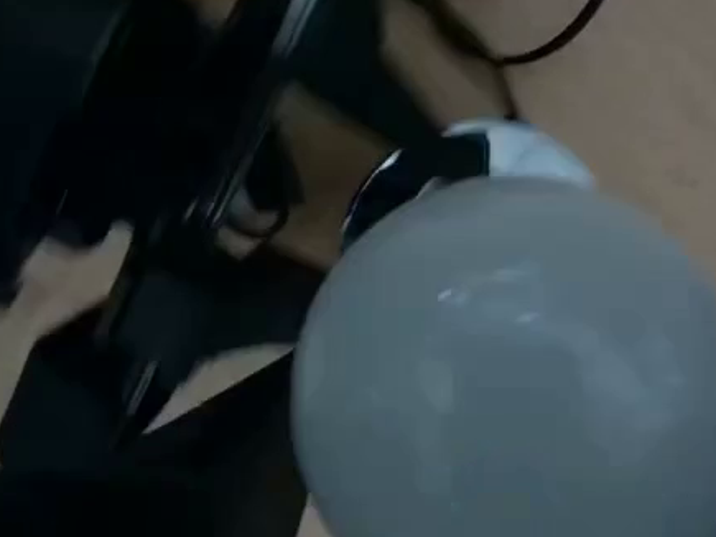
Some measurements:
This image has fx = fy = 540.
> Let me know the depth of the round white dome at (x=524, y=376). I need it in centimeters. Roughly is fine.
Roughly 6 centimeters.
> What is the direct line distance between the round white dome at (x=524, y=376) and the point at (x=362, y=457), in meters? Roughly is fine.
About 0.02 meters.
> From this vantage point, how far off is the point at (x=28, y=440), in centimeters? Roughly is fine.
15 centimeters from the camera.
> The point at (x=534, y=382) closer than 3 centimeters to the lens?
No.
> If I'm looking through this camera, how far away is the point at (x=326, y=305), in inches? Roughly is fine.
Its depth is about 3 inches.
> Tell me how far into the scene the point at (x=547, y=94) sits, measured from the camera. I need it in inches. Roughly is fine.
Somewhere near 8 inches.
